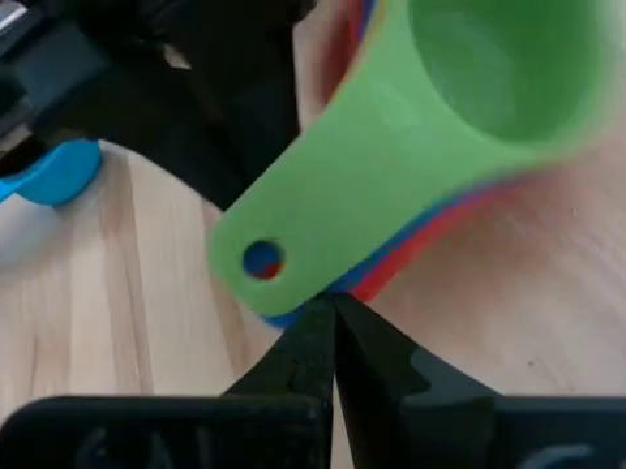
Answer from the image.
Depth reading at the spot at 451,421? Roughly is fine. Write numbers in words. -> Two inches.
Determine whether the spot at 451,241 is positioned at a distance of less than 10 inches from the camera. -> Yep.
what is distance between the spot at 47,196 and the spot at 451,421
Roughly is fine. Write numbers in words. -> Eleven inches.
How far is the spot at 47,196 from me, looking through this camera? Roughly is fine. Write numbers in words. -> Ten inches.
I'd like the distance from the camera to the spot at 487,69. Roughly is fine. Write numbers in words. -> Five inches.
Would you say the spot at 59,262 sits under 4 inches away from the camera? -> Nope.
